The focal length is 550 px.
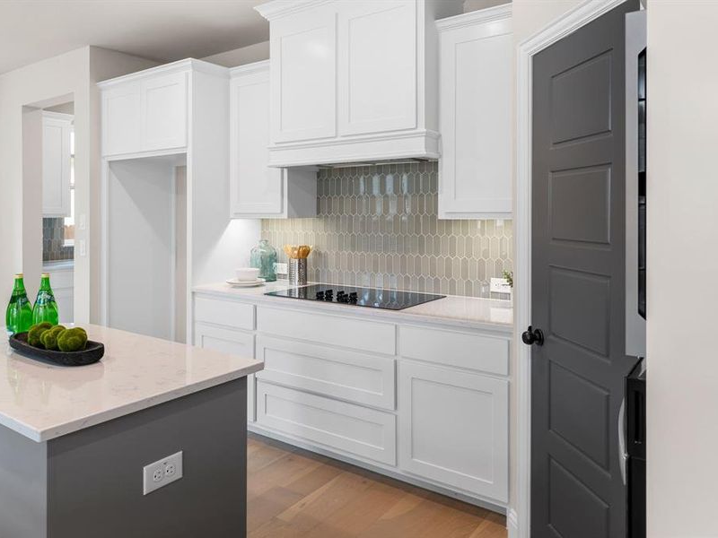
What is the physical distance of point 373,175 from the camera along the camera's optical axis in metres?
3.48

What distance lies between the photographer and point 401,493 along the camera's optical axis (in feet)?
9.11

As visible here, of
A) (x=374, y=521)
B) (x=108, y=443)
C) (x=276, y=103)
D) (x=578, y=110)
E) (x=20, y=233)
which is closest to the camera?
(x=108, y=443)

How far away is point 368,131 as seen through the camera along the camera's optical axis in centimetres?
290

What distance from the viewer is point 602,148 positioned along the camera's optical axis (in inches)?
64.6

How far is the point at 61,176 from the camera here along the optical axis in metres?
5.68

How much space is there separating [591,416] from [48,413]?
1.53 m

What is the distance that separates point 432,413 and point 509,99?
1537mm

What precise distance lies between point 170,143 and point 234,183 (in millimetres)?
495

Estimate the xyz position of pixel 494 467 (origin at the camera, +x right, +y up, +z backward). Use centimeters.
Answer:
(61, -90, -251)

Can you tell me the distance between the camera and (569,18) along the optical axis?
178cm

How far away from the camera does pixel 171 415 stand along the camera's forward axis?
5.09ft

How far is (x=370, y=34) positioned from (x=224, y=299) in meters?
1.77

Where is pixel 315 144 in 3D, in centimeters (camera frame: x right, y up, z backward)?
(-25, 70, -311)

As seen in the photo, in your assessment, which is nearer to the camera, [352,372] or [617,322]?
[617,322]

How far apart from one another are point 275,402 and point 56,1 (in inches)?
110

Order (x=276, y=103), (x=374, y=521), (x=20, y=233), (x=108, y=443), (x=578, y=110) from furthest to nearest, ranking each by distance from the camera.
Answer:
(x=20, y=233) > (x=276, y=103) > (x=374, y=521) > (x=578, y=110) > (x=108, y=443)

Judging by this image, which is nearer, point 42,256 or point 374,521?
point 374,521

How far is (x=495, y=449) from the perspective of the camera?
2504 millimetres

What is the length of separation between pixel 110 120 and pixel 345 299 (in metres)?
2.39

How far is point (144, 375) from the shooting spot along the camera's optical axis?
1.66 m

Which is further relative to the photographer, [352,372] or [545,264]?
[352,372]

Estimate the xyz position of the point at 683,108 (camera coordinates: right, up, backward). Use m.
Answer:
(0.25, 0.12, -0.43)
